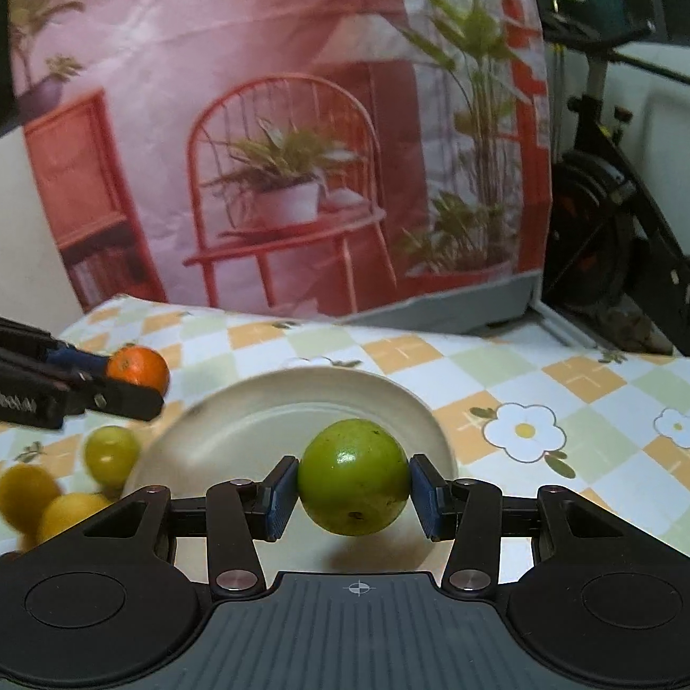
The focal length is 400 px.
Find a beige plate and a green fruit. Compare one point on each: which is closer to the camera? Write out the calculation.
Beige plate: pixel (235, 434), depth ≈ 27.2 cm
Green fruit: pixel (353, 470), depth ≈ 12.4 cm
Depths: 12.4 < 27.2
Closer to the camera: green fruit
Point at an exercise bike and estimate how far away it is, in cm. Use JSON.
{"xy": [598, 259], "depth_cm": 95.7}
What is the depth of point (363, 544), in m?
0.195
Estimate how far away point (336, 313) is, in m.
0.979
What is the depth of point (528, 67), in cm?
72.4
